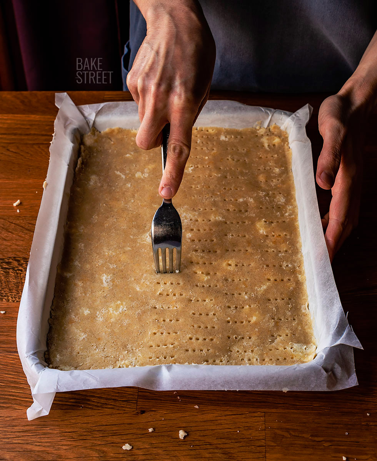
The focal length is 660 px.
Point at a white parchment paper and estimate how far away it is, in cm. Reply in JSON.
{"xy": [180, 376], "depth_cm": 49.0}
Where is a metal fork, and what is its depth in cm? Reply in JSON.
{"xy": [166, 223], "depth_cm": 54.2}
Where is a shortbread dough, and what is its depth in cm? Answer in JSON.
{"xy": [216, 258], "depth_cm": 57.0}
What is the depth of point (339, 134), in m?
0.550
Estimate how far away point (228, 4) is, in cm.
60.6
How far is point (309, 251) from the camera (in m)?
0.564
